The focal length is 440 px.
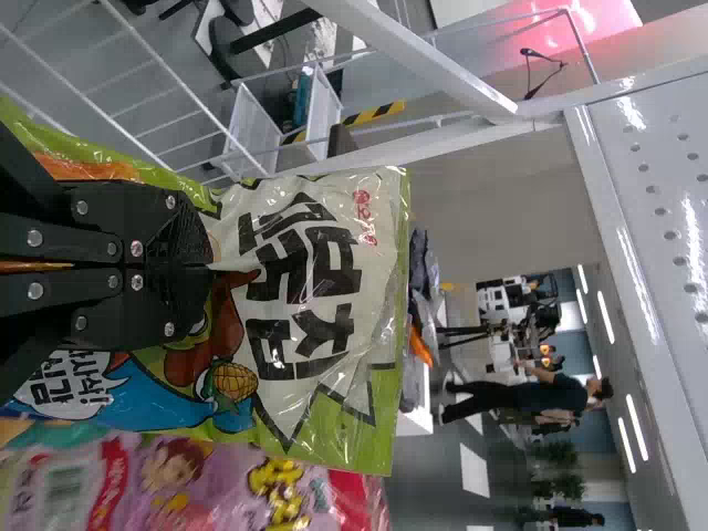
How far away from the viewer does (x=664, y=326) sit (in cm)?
21.8

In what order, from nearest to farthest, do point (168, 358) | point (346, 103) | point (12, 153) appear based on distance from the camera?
point (12, 153) → point (168, 358) → point (346, 103)

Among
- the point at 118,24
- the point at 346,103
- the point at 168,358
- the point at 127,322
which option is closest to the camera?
the point at 127,322

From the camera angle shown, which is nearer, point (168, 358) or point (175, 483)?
point (168, 358)

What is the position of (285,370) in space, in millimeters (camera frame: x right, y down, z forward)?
(-27, 40, 162)

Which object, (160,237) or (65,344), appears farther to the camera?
(160,237)

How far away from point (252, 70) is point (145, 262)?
2.602 m

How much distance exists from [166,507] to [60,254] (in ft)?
0.572

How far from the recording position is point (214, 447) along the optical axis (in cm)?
23.9

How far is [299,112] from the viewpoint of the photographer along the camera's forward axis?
2.658m

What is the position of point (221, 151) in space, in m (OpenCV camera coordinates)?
(-0.681, -0.558, 2.162)

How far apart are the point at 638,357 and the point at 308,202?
0.589ft

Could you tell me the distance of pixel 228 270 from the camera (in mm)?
165

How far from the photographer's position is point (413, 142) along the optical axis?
0.341 meters

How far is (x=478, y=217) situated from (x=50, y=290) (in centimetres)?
203.8

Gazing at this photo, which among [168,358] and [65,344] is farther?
[168,358]

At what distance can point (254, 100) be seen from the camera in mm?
2268

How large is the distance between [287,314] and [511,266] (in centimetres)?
229.8

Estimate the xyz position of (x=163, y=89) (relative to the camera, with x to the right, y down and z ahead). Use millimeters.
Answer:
(-845, -753, 1868)

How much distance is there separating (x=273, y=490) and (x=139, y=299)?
0.489 ft

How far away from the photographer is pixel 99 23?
61.65 inches

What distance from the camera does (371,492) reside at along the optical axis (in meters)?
0.244

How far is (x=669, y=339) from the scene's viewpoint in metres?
0.215
